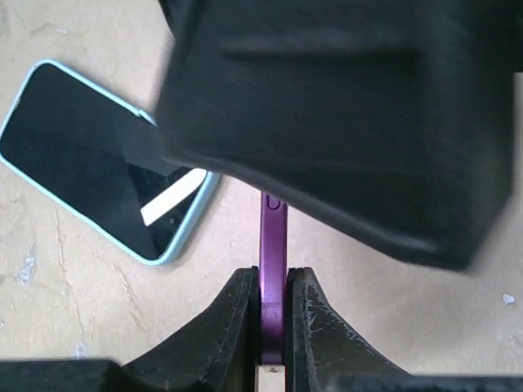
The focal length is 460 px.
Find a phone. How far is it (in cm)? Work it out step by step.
Position in the image: (77, 139)
Edge pixels: (70, 210), (141, 110)
Size in pixels = sqrt((141 - 70)**2 + (210 - 110)**2) = 123 px
Physical size ~ 7.5 cm
Distance = focal length * physical size / size in pixels = 460 * 7.5 / 123 = 28.0 cm
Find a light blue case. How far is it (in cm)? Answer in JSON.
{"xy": [177, 244], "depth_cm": 26.0}
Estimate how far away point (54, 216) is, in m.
0.297
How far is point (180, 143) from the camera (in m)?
0.093
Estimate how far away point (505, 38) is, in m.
0.044
